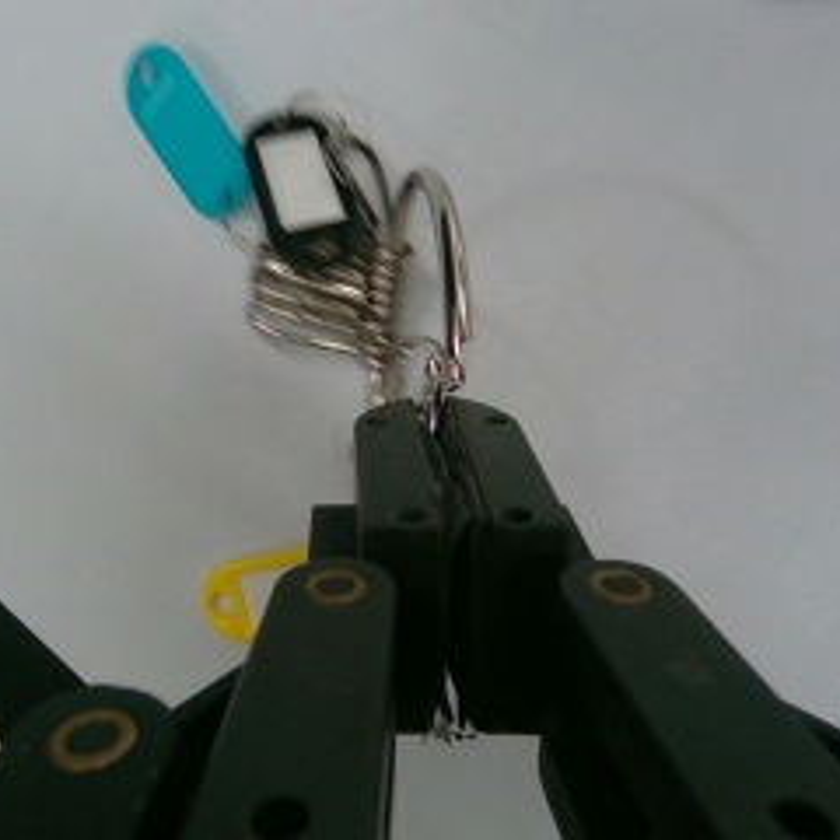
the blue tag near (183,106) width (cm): 2.0
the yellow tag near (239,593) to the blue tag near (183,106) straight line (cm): 12.7
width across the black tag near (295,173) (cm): 2.2
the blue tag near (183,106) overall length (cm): 4.8
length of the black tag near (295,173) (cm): 3.6
